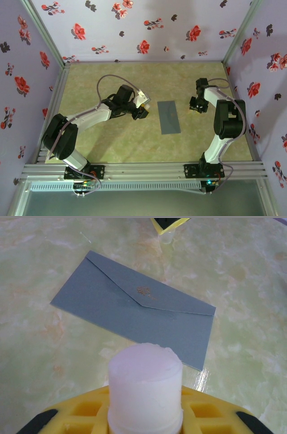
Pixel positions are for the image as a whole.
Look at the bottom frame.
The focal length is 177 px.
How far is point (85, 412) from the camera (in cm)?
7.3
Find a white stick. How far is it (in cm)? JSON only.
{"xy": [144, 384], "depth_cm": 4.9}
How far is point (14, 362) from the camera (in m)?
0.19
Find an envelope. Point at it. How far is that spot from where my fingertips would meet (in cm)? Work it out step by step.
Where the fingertips would meet: pixel (145, 381), depth ≈ 9.5 cm
Envelope: pixel (134, 315), depth ≈ 24.8 cm
Forward = object depth − fingertip depth = 24.8 − 9.5 = 15.3 cm
Right of the fingertips ≈ -1.3 cm
Down from the fingertips ≈ -4.5 cm
Straight-line distance = √(forward² + right² + down²) = √(15.3² + (-1.3)² + (-4.5)²) = 16.0 cm
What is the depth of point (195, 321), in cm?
26.8
